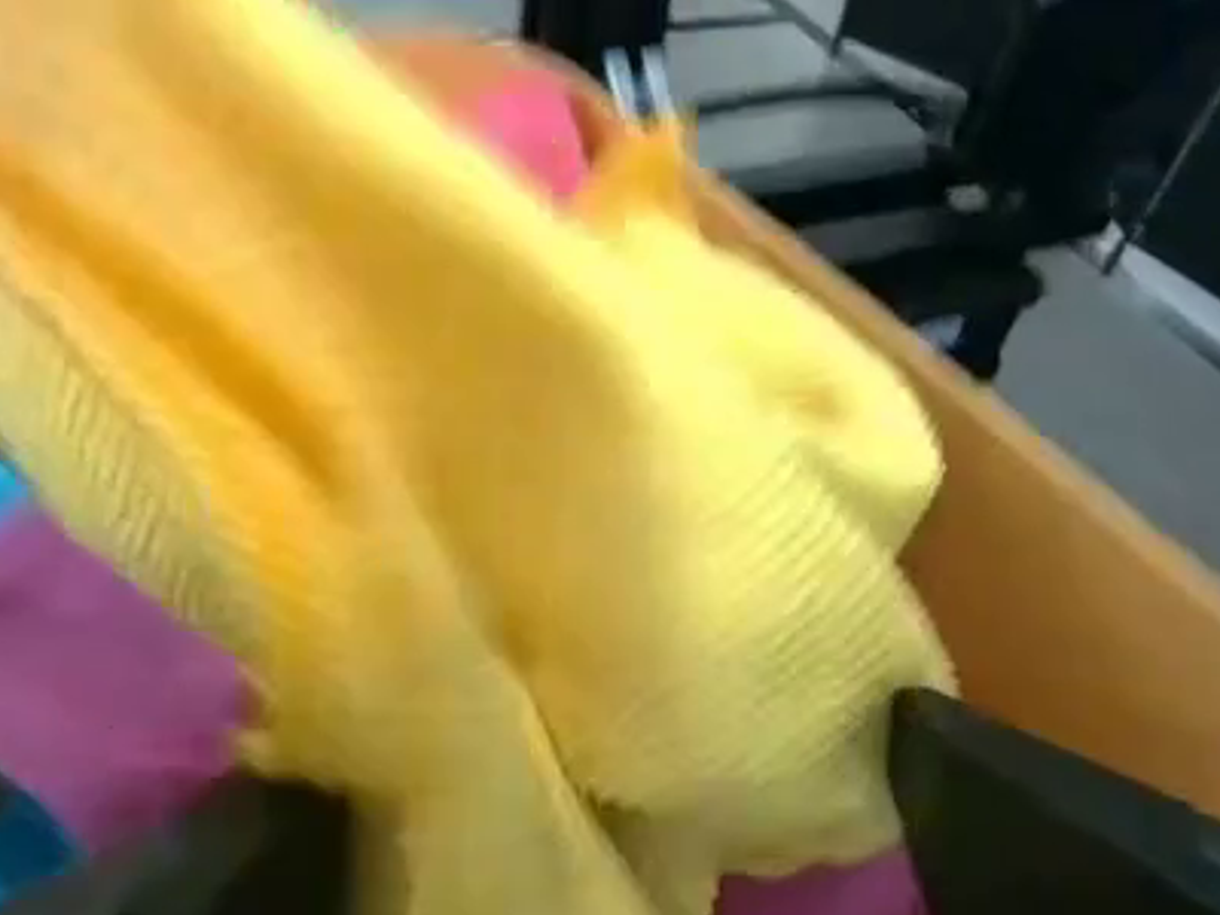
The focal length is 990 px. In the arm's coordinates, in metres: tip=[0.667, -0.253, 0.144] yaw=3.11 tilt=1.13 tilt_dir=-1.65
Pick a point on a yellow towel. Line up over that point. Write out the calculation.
Yellow towel: pixel (495, 516)
Spot straight below the gripper: (652, 727)
Offset right in the image ≈ -0.018 m
Offset up in the image ≈ 0.005 m
Image right, in the arm's axes = (cos(yaw), sin(yaw)) = (cos(3.11), sin(3.11)) = (-1.000, 0.032)
Image up, in the arm's axes = (-sin(yaw), cos(yaw)) = (-0.032, -1.000)
Move = offset right × image right + offset up × image up = -0.018 × (-1.000, 0.032) + 0.005 × (-0.032, -1.000) = (0.018, -0.006) m
Target = tip + move = (0.667, -0.253) + (0.018, -0.006) = (0.685, -0.259) m
Distance to move = √(0.018² + (-0.006)²) = 0.019 m
Lined up before the move (within 0.02 m)? 0.019 < 0.02, so yes
